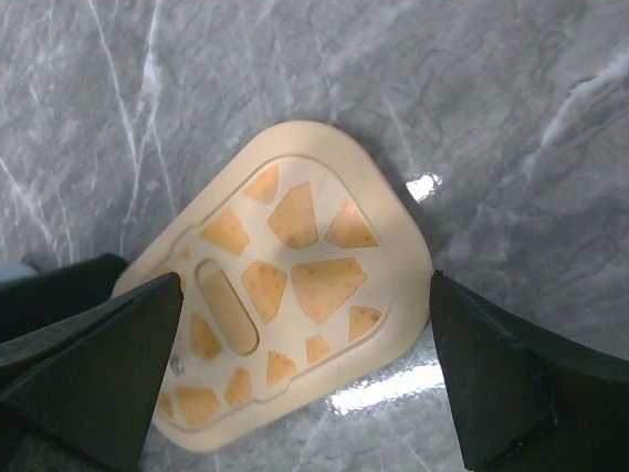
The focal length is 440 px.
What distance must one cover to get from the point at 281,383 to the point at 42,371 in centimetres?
12.2

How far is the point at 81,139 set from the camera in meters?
0.249

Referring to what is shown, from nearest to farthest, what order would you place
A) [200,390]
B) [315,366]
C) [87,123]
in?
[315,366] → [200,390] → [87,123]

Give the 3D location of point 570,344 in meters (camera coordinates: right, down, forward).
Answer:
(0.052, 0.022, 0.087)

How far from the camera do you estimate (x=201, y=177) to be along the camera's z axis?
20.6 centimetres

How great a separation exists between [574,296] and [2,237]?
35.6 cm

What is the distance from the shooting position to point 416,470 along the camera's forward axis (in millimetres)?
173

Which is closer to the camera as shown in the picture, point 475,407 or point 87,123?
point 475,407

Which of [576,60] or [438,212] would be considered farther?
[438,212]

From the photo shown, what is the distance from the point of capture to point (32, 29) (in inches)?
10.10

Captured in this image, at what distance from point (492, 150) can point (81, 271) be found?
20.8cm

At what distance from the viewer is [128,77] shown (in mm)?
221

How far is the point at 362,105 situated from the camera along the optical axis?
161mm

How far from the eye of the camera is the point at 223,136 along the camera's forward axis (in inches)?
7.70

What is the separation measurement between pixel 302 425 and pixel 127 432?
10.4 cm

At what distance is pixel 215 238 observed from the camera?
194 mm

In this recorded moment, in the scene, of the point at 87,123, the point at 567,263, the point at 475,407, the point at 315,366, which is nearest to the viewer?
the point at 475,407

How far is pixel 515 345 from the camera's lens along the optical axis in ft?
0.282

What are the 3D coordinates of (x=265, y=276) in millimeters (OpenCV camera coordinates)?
(-20, 17, 182)

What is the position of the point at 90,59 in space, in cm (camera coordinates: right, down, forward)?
(-12.2, -9.6, 23.4)

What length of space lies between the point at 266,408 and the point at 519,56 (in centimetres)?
16.9

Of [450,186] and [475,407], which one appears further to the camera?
[450,186]

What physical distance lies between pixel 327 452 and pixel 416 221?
0.370 ft
